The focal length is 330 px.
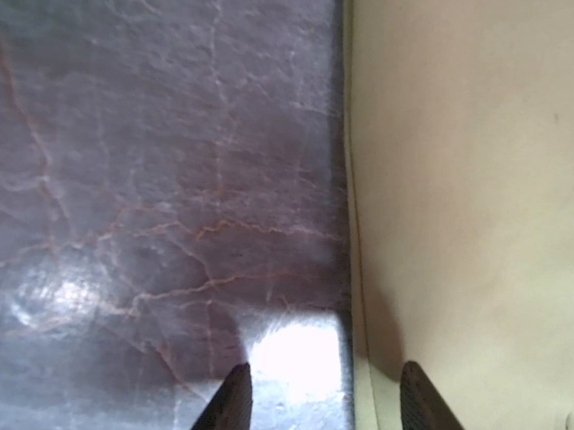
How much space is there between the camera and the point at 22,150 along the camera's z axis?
0.270 ft

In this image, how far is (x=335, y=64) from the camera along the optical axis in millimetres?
88

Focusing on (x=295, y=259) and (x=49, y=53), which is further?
(x=295, y=259)

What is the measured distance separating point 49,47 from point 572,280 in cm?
15.9

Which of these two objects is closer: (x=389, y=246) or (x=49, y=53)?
(x=49, y=53)

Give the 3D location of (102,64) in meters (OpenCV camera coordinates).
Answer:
(-0.042, -0.032, 0.080)

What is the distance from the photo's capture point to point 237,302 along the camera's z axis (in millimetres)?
101

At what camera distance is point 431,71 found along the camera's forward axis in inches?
3.43

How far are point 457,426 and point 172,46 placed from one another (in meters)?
0.101

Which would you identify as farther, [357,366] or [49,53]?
[357,366]

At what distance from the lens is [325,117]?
91 millimetres

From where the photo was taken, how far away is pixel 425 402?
0.076m

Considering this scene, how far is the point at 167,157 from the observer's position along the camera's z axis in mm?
88

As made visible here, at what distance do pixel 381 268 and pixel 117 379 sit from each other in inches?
3.13

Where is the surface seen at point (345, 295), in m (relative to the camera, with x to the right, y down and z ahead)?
(0.019, 0.024, 0.107)

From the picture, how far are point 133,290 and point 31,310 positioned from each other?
23 millimetres

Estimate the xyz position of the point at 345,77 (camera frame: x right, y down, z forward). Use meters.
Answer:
(0.016, -0.035, 0.089)

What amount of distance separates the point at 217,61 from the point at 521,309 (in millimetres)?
117

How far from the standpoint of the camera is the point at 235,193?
9.3 cm

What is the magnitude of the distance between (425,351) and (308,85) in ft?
0.297

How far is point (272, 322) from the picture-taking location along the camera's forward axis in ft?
0.344
